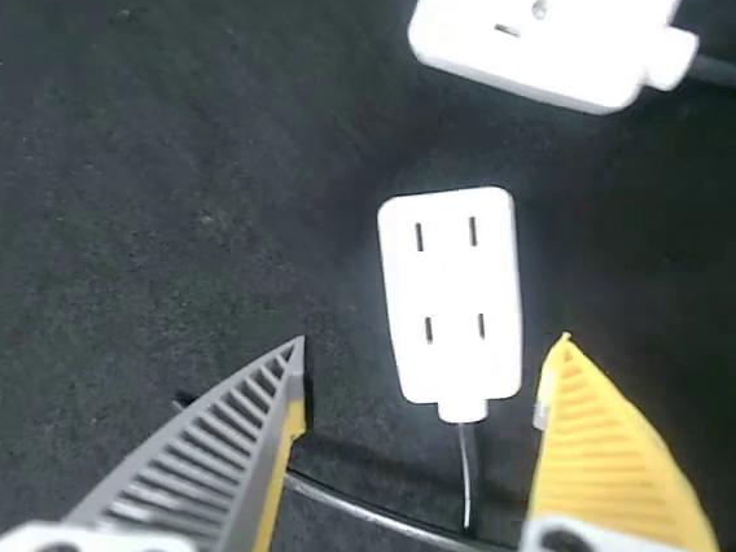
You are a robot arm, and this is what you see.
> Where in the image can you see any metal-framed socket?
No metal-framed socket in this image
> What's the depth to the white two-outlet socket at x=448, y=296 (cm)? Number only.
12.5
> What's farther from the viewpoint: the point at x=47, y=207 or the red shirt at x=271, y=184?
Not in view
